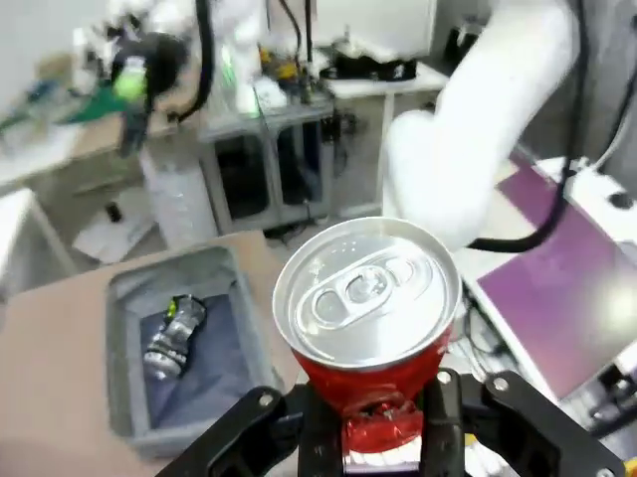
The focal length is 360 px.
At which pixel can you see the basket, and how far away, in cm?
=> 124,368, 47 centimeters
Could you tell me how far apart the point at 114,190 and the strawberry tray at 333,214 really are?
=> I can't see the strawberry tray here.
